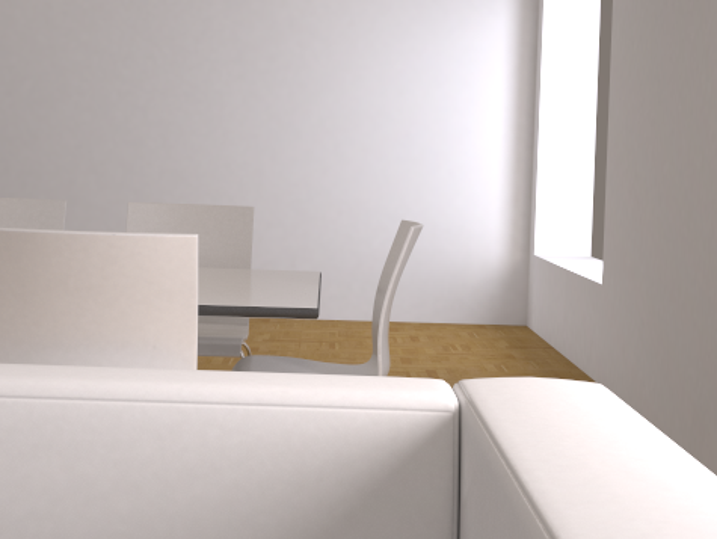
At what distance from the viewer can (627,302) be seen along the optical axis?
639 cm

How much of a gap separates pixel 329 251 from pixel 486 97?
5.12 feet

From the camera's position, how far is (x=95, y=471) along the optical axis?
1.41 meters

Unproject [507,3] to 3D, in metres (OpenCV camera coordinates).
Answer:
(1.06, -1.89, 9.39)

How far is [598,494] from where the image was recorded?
101 centimetres

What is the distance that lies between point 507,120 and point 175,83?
236cm

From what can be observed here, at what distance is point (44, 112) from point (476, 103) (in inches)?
119

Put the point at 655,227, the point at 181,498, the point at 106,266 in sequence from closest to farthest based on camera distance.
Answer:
the point at 181,498 < the point at 106,266 < the point at 655,227

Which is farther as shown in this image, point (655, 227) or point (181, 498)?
point (655, 227)

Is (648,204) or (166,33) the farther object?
(166,33)

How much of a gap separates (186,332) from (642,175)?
3.51m

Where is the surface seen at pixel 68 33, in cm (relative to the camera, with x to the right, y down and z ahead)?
(-202, -164, 934)

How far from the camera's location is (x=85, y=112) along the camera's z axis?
938 cm

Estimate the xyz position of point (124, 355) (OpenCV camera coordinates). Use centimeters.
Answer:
(-54, 20, 312)

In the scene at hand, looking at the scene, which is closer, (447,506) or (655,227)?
(447,506)

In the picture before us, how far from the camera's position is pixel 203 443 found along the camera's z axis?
4.65 ft

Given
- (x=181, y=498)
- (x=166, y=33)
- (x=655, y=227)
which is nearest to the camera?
(x=181, y=498)

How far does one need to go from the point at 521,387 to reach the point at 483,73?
810cm

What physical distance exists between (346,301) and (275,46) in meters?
1.87

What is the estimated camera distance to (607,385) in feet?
22.3

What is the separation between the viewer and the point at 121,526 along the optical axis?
141 cm

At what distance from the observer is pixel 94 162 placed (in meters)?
9.41

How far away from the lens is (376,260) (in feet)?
31.2
